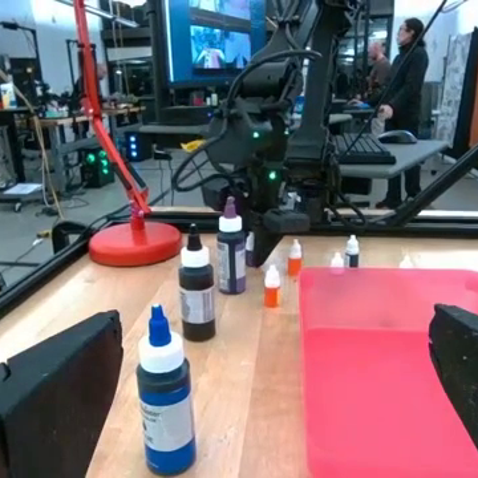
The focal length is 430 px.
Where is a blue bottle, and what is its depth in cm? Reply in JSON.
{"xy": [163, 376], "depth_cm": 26.6}
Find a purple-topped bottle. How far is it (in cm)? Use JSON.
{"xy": [231, 234], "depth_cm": 51.5}
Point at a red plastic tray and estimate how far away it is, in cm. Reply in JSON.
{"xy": [384, 426], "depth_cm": 33.1}
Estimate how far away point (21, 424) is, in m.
0.064
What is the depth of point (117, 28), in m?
4.167
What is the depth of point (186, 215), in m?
0.828
